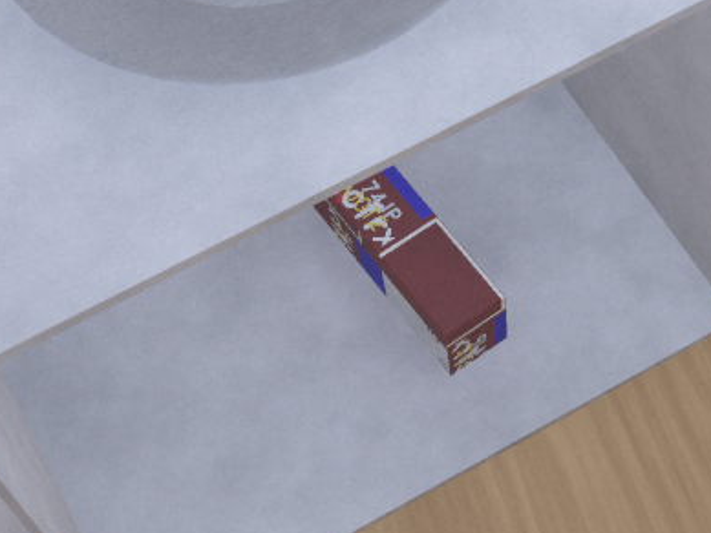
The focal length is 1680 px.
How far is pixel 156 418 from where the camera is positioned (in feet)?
2.843

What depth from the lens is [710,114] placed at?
0.760 meters

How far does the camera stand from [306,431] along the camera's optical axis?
0.854 meters

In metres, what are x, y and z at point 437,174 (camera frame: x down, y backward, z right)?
(-0.051, -0.919, 0.045)

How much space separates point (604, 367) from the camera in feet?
2.799

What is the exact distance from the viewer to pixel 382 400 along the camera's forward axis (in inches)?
33.77

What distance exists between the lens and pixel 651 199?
2.926 feet

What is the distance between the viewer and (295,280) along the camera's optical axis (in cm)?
89.6

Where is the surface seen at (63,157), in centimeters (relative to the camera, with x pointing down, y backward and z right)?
(-3.7, -58.1, -9.9)

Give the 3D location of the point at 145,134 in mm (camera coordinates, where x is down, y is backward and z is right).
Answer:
(-45, -582, -71)

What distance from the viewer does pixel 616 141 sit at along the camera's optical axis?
899 mm

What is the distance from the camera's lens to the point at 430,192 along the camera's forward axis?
914 mm
